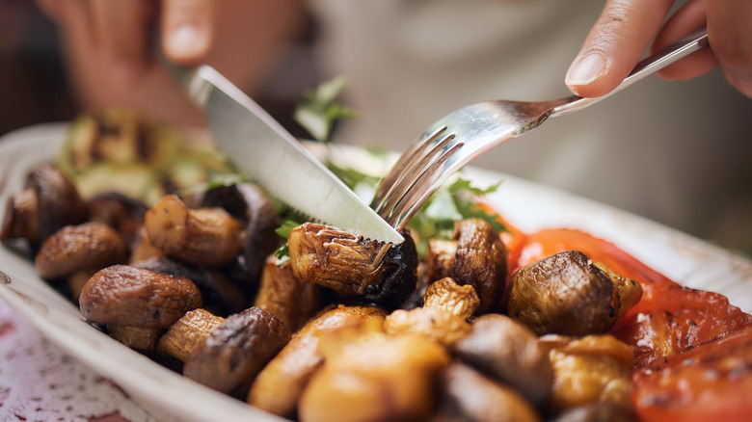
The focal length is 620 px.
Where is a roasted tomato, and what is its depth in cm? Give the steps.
Position in the image: (581, 244)
Opposite edges: (512, 240), (672, 282)
Span in pixels = √((672 − 512)² + (282 − 240)²) = 165 px
Actual span ≈ 6.0 cm
Depth = focal length × actual span / span in pixels = 620 × 6.0 / 165 = 22.5 cm
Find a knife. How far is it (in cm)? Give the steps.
Position in the image: (279, 158)
Opposite edges: (171, 65), (398, 243)
Span in pixels = √((398 − 171)² + (243 − 65)²) = 288 px
Actual span ≈ 9.8 cm
Depth = focal length × actual span / span in pixels = 620 × 9.8 / 288 = 21.1 cm
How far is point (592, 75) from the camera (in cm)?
17.5
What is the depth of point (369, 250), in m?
0.171
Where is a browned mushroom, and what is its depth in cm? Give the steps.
Position in the image: (305, 358)
Opposite edges: (255, 406), (373, 306)
Span in pixels = √((373 − 255)² + (406 − 306)²) = 155 px
Actual span ≈ 3.7 cm
Depth = focal length × actual span / span in pixels = 620 × 3.7 / 155 = 14.8 cm
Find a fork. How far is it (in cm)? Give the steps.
Position in the image: (490, 134)
Opposite edges: (371, 203), (704, 30)
Span in pixels = √((704 − 371)² + (203 − 30)²) = 375 px
Actual span ≈ 11.1 cm
Depth = focal length × actual span / span in pixels = 620 × 11.1 / 375 = 18.4 cm
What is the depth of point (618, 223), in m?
0.282
